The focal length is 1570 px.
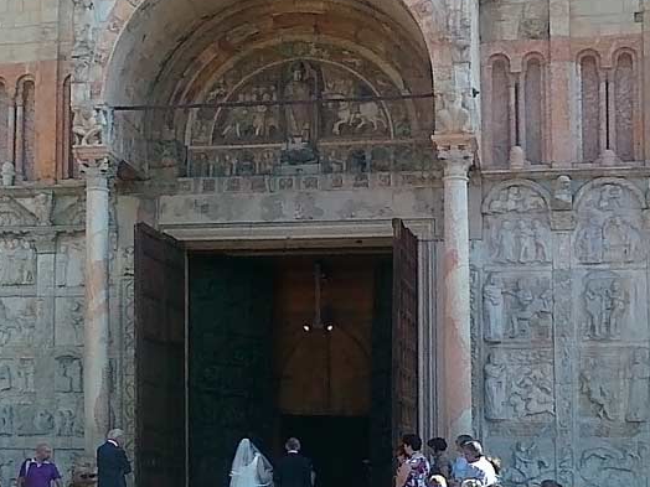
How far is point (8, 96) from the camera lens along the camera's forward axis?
72.0ft

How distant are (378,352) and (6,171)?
670 centimetres

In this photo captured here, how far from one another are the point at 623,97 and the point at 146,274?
6640 millimetres

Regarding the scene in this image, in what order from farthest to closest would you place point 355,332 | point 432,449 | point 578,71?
point 355,332, point 578,71, point 432,449

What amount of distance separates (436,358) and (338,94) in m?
3.97

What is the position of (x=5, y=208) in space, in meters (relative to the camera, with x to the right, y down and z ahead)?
(-4.38, -0.48, 21.59)

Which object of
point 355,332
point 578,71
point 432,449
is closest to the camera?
point 432,449

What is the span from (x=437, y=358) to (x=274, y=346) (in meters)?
5.15

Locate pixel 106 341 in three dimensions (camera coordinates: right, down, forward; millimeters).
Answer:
(-2736, 1224, 19693)

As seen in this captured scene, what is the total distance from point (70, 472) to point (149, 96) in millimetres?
5134

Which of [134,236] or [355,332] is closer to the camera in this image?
[134,236]

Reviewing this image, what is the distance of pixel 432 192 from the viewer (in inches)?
825

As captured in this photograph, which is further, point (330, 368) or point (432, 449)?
point (330, 368)

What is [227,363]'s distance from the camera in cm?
2321

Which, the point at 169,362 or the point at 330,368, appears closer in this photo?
the point at 169,362

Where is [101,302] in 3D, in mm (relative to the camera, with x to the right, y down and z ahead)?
(-2787, 741, 19609)

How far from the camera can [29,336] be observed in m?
21.3

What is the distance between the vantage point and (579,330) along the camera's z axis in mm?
20170

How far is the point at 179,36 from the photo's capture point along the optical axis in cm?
2110

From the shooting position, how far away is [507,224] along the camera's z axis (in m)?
20.4

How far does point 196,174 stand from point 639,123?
6054mm

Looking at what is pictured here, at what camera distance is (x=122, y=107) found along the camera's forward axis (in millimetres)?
20010

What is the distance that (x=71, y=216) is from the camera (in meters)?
21.3
